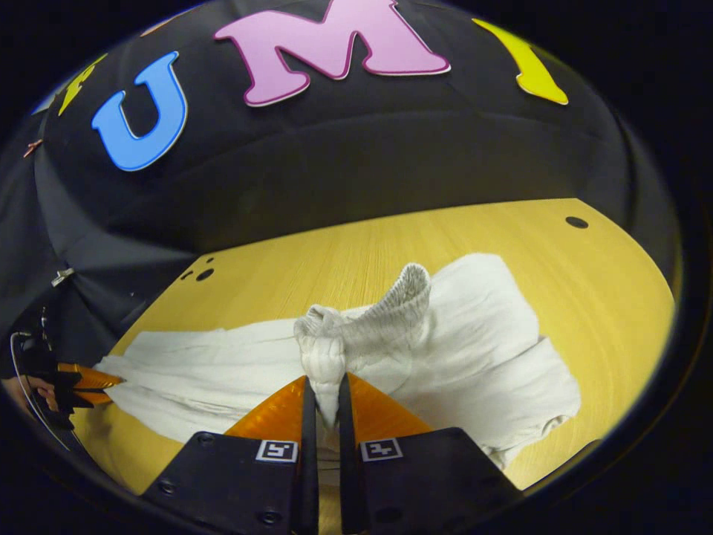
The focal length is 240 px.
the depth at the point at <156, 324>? 0.365 m.
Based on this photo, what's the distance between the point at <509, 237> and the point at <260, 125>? 0.519 m.
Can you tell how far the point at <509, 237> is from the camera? 0.374 m.
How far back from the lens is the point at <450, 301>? 0.223 m.
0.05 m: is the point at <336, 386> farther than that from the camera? Yes.
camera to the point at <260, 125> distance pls 0.350 m.
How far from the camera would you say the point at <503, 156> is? 0.411 m.
